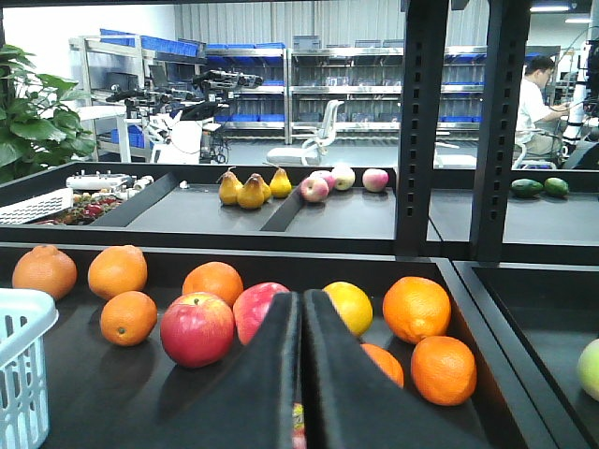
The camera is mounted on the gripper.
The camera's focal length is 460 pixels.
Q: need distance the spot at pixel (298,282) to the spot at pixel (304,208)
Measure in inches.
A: 20.9 inches
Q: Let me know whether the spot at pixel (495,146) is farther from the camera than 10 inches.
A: yep
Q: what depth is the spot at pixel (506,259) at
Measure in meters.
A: 0.854 meters
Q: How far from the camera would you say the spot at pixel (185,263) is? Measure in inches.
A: 32.1 inches
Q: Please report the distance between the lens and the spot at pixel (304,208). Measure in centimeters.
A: 132.0 centimeters
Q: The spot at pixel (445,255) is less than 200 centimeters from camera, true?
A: yep
